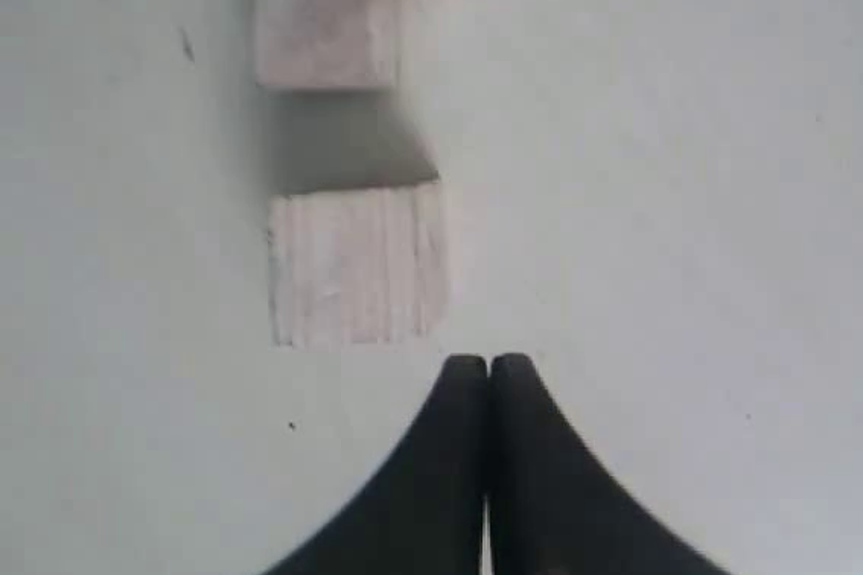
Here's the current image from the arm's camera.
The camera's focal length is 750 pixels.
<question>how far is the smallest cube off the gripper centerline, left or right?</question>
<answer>50 mm to the left</answer>
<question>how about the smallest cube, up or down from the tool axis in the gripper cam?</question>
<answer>up</answer>
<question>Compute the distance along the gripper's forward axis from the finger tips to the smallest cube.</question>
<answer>144 mm</answer>
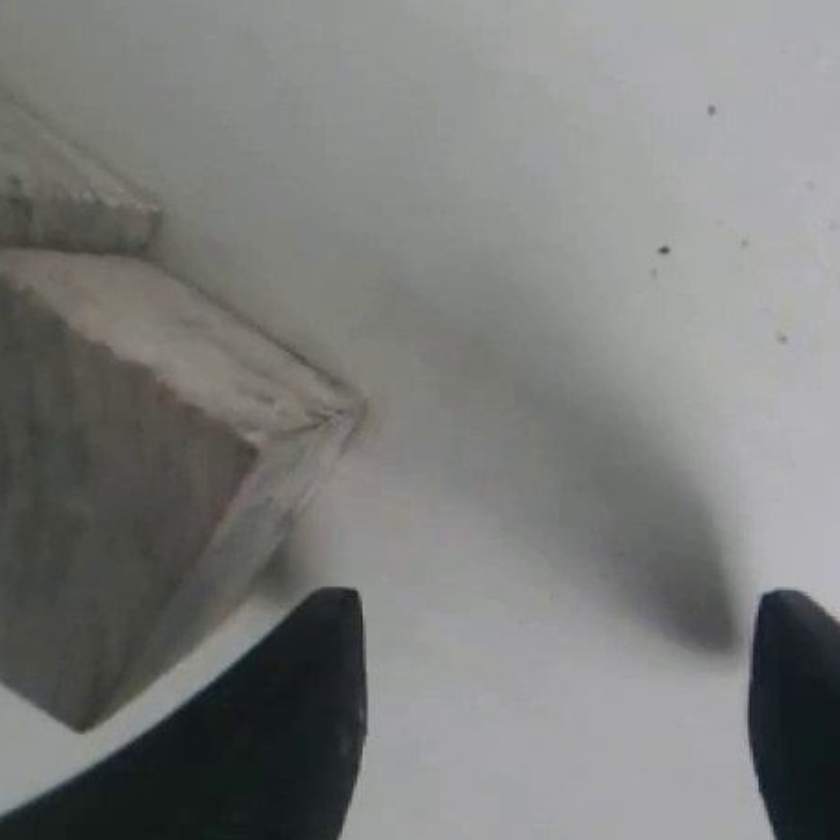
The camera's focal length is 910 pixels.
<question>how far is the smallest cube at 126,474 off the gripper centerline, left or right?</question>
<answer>45 mm to the left</answer>
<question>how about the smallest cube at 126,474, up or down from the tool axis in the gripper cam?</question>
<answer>up</answer>
